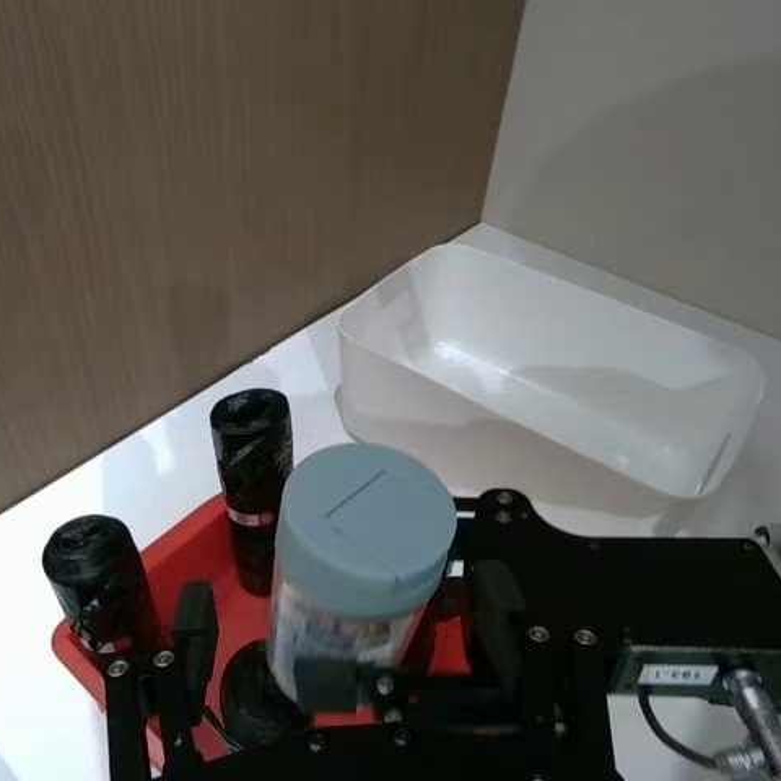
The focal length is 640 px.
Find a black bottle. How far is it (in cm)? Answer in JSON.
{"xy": [249, 422], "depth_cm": 37.0}
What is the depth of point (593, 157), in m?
0.760
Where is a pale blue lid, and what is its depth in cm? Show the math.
Position in the image: (366, 521)
Endpoints: (280, 519), (449, 543)
Size in pixels = √((449 - 280)² + (543 - 519)²) = 171 px
Physical size ≈ 4.6 cm
Distance = focal length · physical size / size in pixels = 640 · 4.6 / 171 = 17.2 cm
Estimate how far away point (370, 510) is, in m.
0.176
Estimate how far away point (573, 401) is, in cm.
62.3
